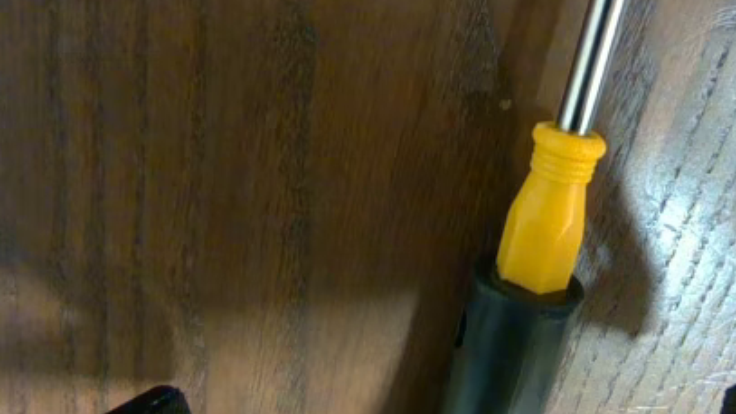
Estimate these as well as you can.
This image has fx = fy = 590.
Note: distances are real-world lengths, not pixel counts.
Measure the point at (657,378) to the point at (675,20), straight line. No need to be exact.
Approximately 7 cm.
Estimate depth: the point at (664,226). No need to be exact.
Roughly 9 cm from the viewpoint.
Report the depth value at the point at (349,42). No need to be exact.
9 cm from the camera.
